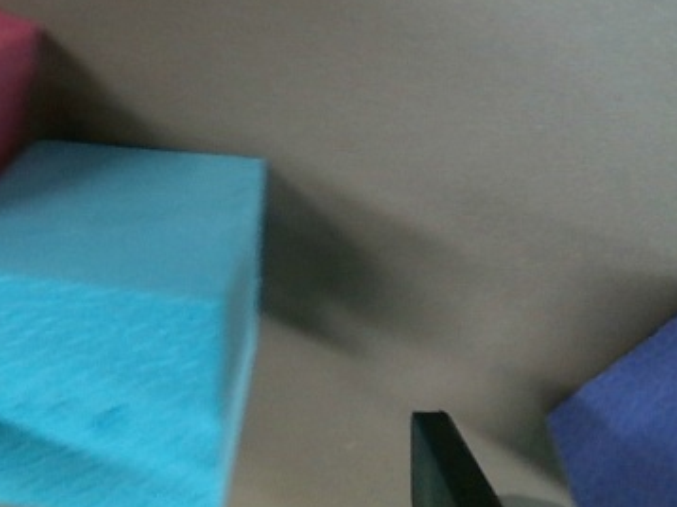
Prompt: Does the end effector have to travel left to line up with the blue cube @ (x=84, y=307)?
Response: yep

